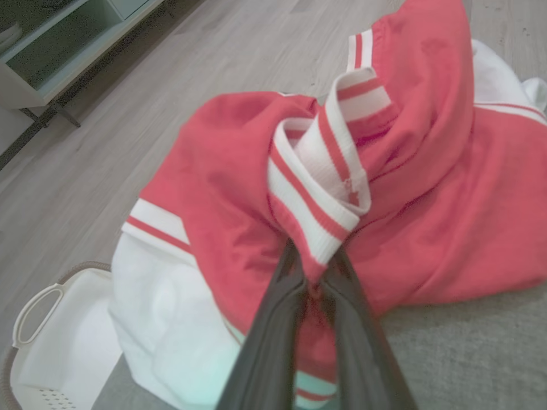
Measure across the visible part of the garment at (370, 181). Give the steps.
True span ≈ 21.1 cm
Edge pixels: (114, 282), (544, 114)
Span in pixels = sqrt((544 - 114)^2 + (282 - 114)^2) = 462 px
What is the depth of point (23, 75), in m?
1.128
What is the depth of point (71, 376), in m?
0.439
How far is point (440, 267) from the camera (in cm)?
9.7
